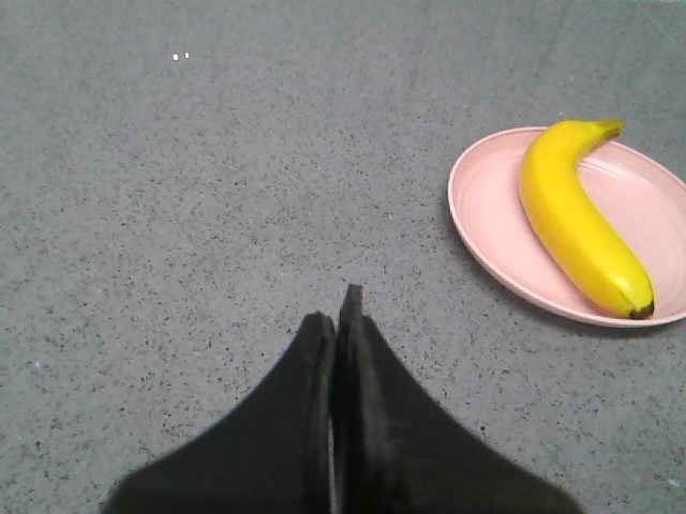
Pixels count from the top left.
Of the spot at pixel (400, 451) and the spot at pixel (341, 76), the spot at pixel (341, 76) is lower.
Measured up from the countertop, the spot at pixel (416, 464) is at twenty-three centimetres.
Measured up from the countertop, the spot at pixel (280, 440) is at twenty-three centimetres.
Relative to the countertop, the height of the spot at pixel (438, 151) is zero centimetres.
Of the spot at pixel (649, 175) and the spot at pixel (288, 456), the spot at pixel (649, 175) is lower.
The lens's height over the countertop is thirty centimetres.
